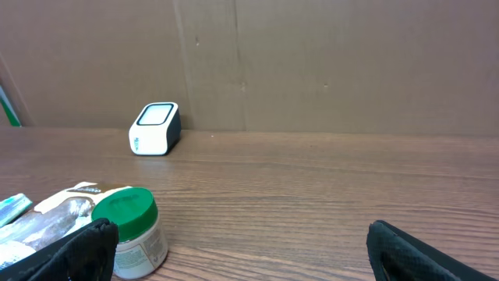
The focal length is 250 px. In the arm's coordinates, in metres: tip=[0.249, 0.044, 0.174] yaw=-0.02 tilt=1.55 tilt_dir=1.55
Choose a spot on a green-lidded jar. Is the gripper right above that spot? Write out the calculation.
Green-lidded jar: at (129, 208)
Going straight down, the gripper lands: below the picture
Error right in the picture ≈ -0.137 m
Error up in the picture ≈ 0.144 m
Picture right, in the arm's axes = (cos(yaw), sin(yaw)) = (cos(-0.02), sin(-0.02)) = (1.000, -0.020)
Picture up, in the arm's axes = (-sin(yaw), cos(yaw)) = (0.020, 1.000)
Move = error right × picture right + error up × picture up = -0.137 × (1.000, -0.020) + 0.144 × (0.020, 1.000) = (-0.134, 0.147) m
Goal = tip + move = (0.249, 0.044) + (-0.134, 0.147) = (0.115, 0.191) m
Length of the move = √((-0.134)² + 0.147²) = 0.199 m
Lined up (within 0.02 m)? 0.199 ≥ 0.02, so no
